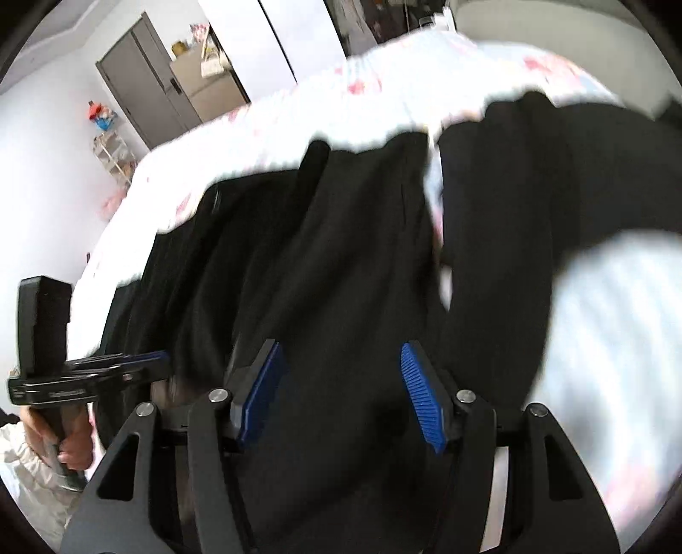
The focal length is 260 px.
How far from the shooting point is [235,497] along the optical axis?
0.033 metres

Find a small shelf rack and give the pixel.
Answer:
(113,154)

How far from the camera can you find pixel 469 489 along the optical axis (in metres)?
0.034

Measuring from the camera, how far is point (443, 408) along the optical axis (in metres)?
0.060

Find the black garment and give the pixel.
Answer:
(341, 264)

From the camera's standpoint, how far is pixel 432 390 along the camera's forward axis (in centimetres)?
6.8

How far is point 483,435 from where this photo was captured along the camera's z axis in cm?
4.7

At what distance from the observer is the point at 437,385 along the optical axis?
69 millimetres

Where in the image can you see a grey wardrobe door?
[141,85]

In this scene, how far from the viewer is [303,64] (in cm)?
137.6

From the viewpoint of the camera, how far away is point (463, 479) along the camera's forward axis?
0.036 meters

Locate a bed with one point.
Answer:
(264, 141)
